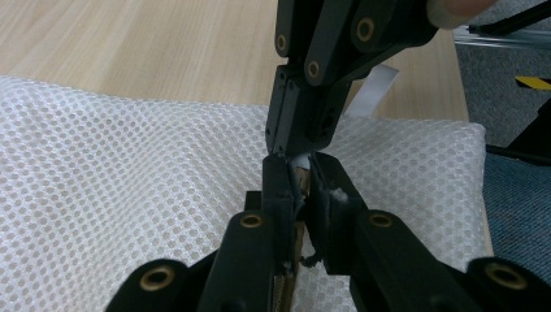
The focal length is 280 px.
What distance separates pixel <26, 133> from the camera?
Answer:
12.9 centimetres
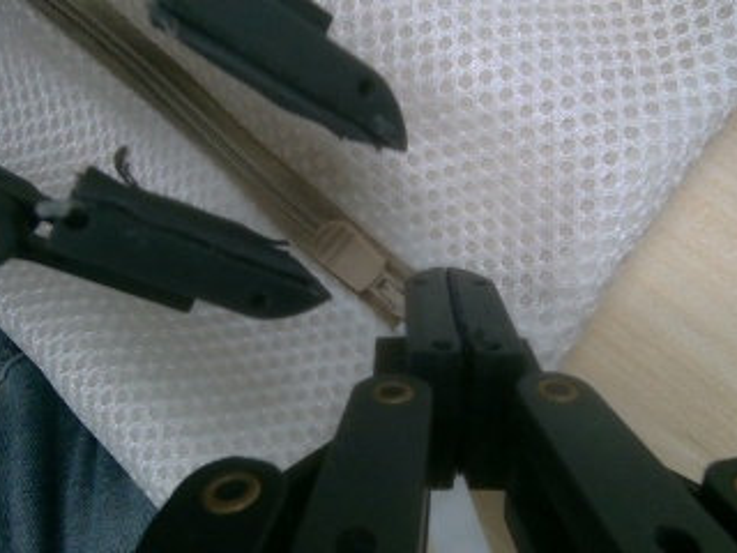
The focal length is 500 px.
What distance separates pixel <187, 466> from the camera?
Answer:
10.4 centimetres
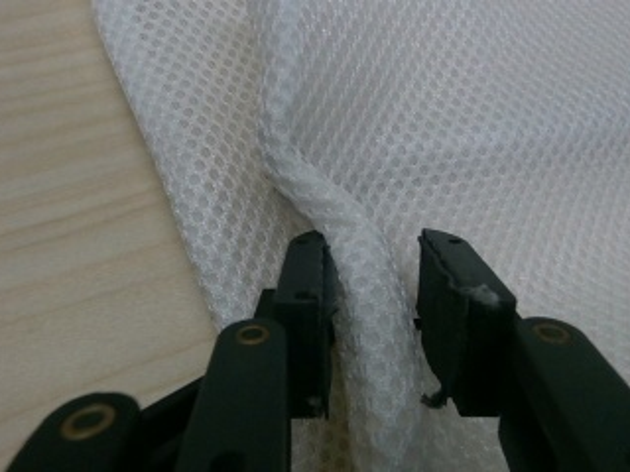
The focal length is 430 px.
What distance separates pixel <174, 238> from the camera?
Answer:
11.7 centimetres
